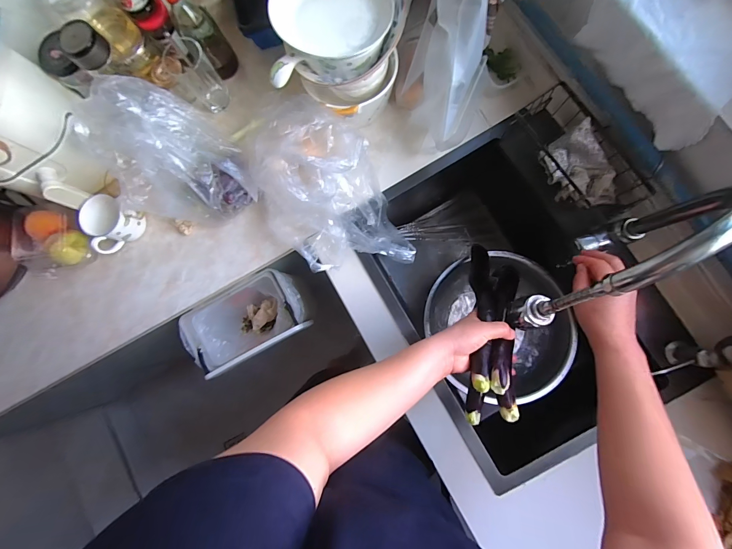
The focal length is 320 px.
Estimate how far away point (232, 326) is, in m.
0.731
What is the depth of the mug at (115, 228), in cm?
65.5
